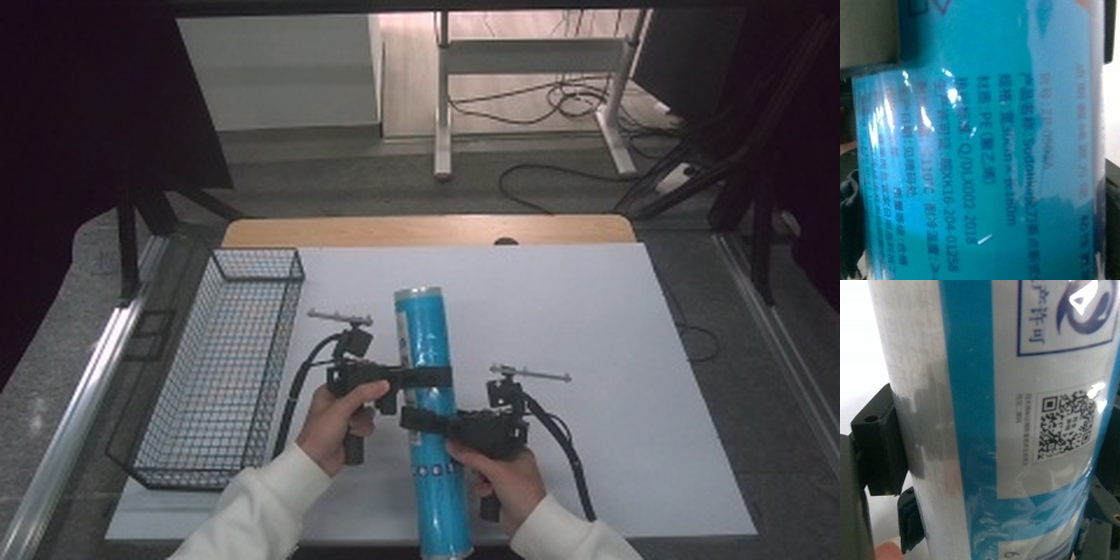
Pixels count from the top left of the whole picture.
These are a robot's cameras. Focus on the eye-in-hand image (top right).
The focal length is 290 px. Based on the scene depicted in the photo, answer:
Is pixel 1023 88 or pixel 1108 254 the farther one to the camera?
pixel 1108 254

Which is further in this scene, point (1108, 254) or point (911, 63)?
point (1108, 254)

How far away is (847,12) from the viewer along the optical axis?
0.042 m

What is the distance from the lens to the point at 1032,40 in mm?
52

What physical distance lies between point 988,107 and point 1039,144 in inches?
0.46

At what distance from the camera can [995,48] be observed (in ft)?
0.165

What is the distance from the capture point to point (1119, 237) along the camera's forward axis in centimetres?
7.4

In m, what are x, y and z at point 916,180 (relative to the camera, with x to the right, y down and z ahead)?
(-0.012, 0.008, 0.054)

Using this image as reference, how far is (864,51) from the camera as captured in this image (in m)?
0.043

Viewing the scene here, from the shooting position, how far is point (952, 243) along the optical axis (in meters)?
0.054

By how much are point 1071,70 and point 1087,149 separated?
16 mm

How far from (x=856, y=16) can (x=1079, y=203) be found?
5.3cm

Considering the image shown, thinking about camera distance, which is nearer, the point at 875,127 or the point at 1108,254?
the point at 875,127

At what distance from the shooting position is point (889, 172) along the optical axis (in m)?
0.055

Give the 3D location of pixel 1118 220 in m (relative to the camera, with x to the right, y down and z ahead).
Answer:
(0.033, 0.019, 0.074)

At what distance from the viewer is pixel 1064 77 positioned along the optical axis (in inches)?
2.22

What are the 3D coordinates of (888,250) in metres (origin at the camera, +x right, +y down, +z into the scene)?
(-0.019, 0.023, 0.058)

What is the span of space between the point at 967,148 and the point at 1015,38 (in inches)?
0.81

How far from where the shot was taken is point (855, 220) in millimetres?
69

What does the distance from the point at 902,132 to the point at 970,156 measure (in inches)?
0.53
